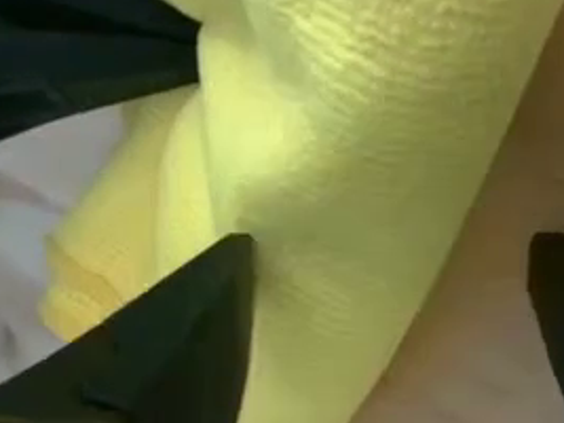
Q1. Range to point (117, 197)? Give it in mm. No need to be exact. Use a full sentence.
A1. The depth of point (117, 197) is 183 millimeters.

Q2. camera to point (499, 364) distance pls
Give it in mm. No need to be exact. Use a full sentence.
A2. Seen from the camera, point (499, 364) lies at a depth of 107 millimeters.

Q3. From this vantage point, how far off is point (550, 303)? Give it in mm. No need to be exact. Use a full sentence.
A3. Point (550, 303) sits 98 millimeters from the camera.

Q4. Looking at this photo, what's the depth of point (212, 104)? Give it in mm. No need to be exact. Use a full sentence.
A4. Measured from the camera, point (212, 104) is 120 millimeters away.

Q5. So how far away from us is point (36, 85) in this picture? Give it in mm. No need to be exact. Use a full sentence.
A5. Point (36, 85) sits 147 millimeters from the camera.

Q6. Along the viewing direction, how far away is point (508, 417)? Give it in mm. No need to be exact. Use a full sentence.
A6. Point (508, 417) appears at a camera distance of 109 millimeters.

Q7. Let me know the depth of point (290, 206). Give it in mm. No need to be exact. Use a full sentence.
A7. Measured from the camera, point (290, 206) is 102 millimeters away.

